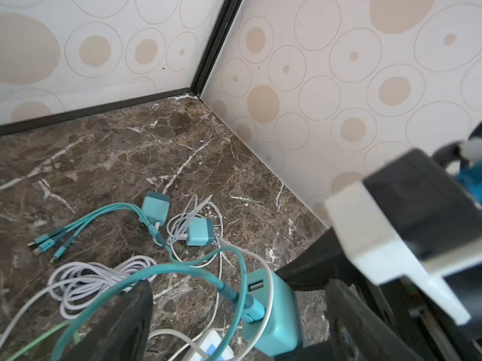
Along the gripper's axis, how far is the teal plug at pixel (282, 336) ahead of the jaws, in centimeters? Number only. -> 1
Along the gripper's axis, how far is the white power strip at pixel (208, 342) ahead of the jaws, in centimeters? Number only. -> 9
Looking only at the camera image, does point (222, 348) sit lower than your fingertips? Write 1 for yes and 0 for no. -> 1
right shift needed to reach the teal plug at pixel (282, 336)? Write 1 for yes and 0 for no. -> 1
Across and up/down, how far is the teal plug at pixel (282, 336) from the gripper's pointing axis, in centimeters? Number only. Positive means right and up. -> 3, -6
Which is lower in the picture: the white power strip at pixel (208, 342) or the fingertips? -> the white power strip at pixel (208, 342)
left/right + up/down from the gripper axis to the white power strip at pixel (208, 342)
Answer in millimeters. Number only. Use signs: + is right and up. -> -40, -228
